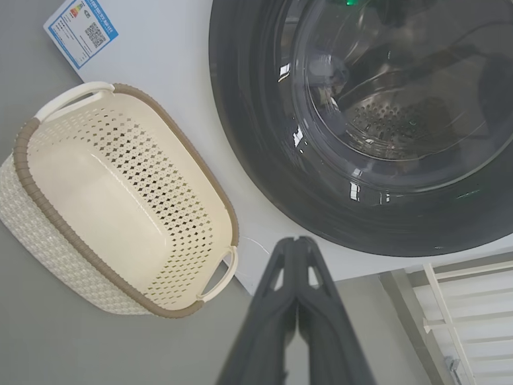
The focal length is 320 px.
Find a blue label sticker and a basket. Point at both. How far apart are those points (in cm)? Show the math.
Blue label sticker: pixel (83, 31), depth ~ 45.4 cm
Basket: pixel (110, 201), depth ~ 50.7 cm
Gap across the image ~ 24.8 cm
Depth gap = 50.7 - 45.4 = 5.3 cm
Straight-line distance = sqrt(gap across the image**2 + depth gap**2) = sqrt(24.8**2 + 5.3**2) = 25.4 cm
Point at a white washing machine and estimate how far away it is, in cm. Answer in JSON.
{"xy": [409, 107], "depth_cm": 42.6}
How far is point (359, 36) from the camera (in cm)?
39.7
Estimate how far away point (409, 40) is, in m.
0.386
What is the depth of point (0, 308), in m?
0.345
